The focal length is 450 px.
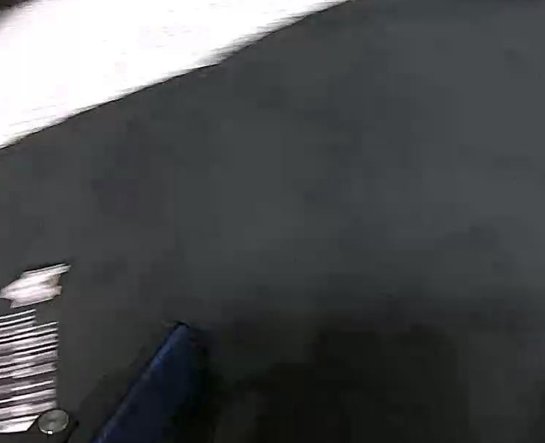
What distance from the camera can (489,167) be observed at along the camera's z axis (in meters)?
0.13

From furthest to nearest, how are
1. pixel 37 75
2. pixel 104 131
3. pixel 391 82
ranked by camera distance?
1. pixel 37 75
2. pixel 104 131
3. pixel 391 82

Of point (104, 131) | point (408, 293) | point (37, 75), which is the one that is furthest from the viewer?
point (37, 75)

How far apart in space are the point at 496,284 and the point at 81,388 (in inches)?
5.32

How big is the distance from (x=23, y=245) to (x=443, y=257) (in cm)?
16.8

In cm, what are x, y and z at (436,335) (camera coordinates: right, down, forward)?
(4.2, 3.0, 11.2)

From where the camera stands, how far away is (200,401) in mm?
125

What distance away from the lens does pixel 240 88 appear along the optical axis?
17.5cm

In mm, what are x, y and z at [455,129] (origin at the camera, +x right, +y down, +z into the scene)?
(57, -30, 135)

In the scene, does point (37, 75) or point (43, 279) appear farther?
point (37, 75)

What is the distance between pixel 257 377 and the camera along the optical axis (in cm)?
12.3

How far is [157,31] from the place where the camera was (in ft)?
0.84

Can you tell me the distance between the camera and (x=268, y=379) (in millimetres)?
122

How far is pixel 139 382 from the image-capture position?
95 millimetres

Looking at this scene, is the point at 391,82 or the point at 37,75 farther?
the point at 37,75

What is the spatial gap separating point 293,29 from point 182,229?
0.10m

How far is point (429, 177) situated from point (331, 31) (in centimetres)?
8.1

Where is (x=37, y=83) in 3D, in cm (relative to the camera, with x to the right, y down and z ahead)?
(-16.8, -8.9, 27.7)

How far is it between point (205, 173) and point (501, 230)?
100mm

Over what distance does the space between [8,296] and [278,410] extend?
0.13 meters

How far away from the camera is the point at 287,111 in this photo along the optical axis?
0.16 meters

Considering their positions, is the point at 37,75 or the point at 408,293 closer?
the point at 408,293

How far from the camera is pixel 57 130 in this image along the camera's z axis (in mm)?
208
